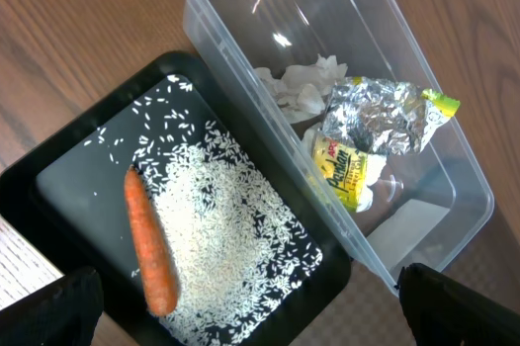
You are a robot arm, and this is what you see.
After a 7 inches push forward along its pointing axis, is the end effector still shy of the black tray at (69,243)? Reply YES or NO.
NO
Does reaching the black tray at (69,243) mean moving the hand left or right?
left
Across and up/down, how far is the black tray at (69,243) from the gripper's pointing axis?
left by 6.0 inches / down by 4.2 inches
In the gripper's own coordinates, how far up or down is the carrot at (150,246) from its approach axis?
down by 4.2 inches
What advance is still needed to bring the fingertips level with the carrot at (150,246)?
5.7 inches
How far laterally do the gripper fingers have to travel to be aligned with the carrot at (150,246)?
left by 3.3 inches
